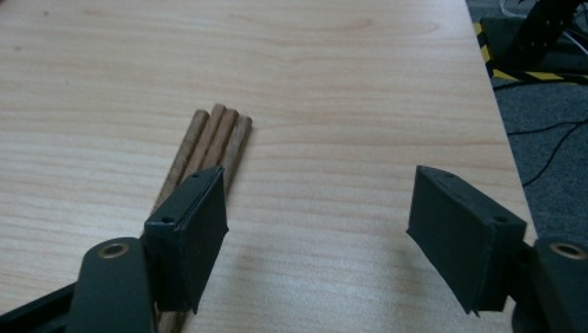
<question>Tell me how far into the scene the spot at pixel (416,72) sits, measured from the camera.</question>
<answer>16.8 centimetres</answer>
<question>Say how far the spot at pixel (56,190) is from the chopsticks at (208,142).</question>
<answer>7.3 centimetres</answer>
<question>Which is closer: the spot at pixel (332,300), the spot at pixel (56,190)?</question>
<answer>the spot at pixel (332,300)</answer>
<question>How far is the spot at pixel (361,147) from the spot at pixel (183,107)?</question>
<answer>9.6 centimetres</answer>
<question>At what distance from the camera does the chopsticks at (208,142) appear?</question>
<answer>13.9 centimetres</answer>
